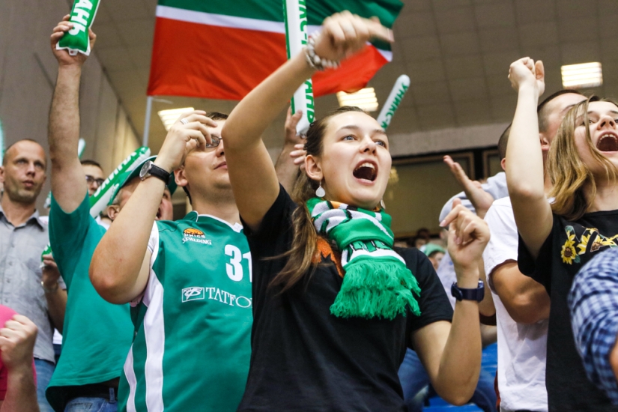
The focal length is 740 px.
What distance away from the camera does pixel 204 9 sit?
5.05m

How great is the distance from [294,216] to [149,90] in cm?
336

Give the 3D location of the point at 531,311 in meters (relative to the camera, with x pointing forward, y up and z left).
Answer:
(1.98, -0.28, -0.59)

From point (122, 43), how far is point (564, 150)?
270 inches

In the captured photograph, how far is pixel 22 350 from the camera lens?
201 cm

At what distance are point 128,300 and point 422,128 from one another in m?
8.52

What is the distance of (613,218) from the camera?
1944mm

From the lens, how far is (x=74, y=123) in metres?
2.43

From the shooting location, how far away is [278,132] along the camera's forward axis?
32.1 ft

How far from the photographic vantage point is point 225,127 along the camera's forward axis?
5.38 feet

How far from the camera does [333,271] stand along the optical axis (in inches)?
69.0

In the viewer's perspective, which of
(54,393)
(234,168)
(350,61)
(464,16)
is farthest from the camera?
(464,16)

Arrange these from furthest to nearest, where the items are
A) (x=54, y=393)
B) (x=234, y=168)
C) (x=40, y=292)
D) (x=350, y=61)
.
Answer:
(x=350, y=61) > (x=40, y=292) > (x=54, y=393) > (x=234, y=168)

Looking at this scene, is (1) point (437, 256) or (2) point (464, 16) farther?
(2) point (464, 16)

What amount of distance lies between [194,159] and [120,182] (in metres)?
0.81

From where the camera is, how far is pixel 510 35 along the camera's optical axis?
26.6 feet

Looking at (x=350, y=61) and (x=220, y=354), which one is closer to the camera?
(x=220, y=354)

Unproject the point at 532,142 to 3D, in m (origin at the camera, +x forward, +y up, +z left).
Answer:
(1.84, 0.16, -0.55)

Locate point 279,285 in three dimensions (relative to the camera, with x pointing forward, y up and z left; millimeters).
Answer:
(1713, -183, 67)

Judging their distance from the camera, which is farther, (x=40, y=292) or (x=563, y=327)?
(x=40, y=292)

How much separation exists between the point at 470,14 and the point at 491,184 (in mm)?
4981

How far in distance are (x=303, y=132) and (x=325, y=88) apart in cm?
230

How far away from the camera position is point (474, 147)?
1002cm
